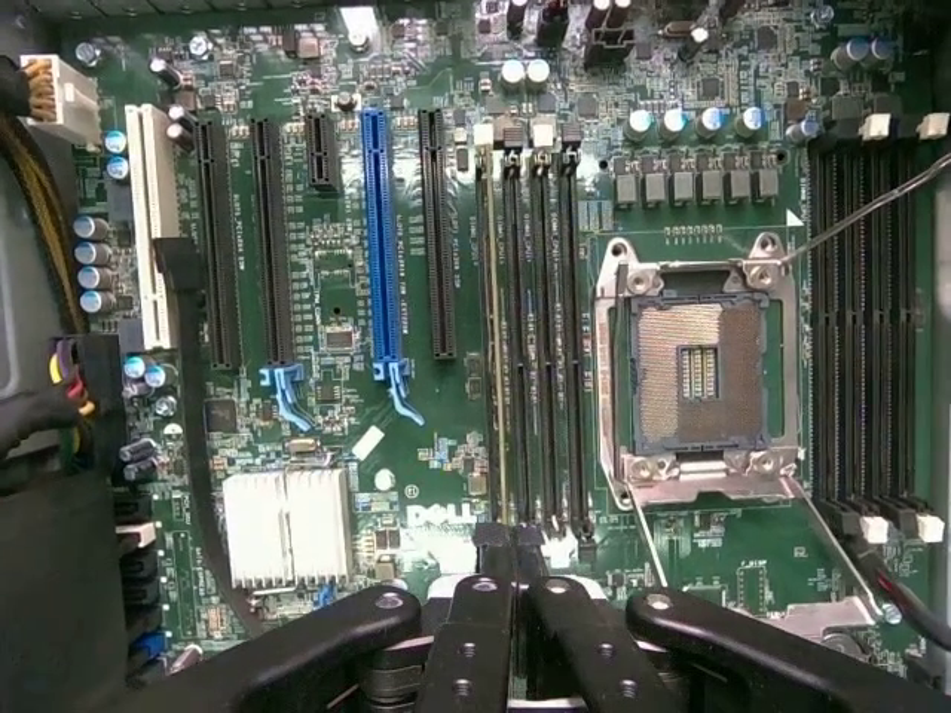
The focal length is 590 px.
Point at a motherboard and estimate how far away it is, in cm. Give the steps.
Location: (516, 288)
Edge pixels: (119, 336), (929, 336)
Apparent size = 929 - 119 = 810 px
True size: about 30.9 cm
Distance from the camera = focal length * true size / apparent size = 590 * 30.9 / 810 = 22.5 cm
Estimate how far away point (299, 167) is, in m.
0.22
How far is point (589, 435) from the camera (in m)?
0.22
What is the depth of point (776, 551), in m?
0.23
